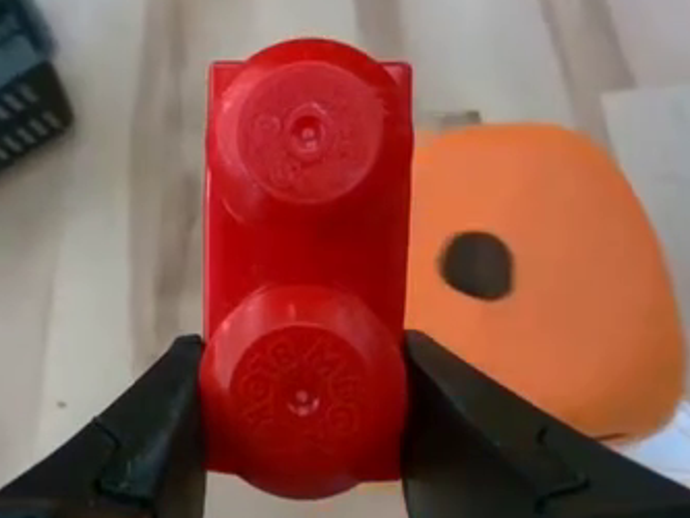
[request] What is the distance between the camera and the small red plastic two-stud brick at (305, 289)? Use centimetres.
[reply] 8.5 cm
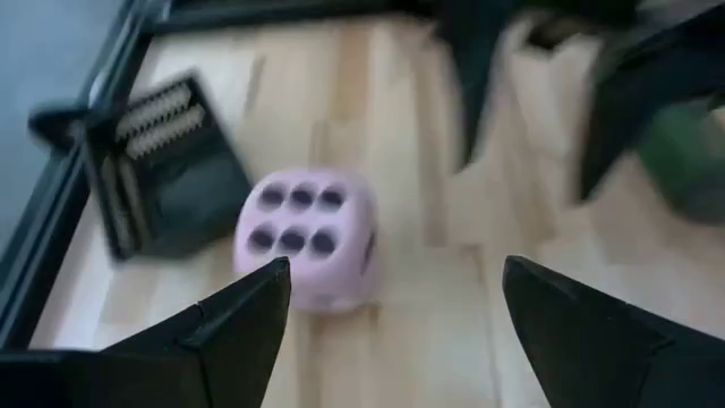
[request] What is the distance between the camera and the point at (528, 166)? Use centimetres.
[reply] 30.8 cm
